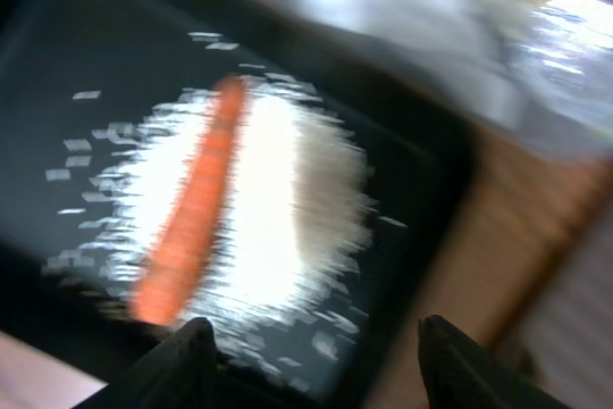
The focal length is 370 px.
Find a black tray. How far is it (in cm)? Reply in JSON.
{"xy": [19, 114], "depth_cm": 19.8}
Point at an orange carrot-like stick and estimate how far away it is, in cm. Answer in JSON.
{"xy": [189, 216], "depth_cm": 18.1}
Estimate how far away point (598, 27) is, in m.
0.216
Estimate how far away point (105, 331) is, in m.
0.192
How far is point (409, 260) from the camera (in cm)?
21.5
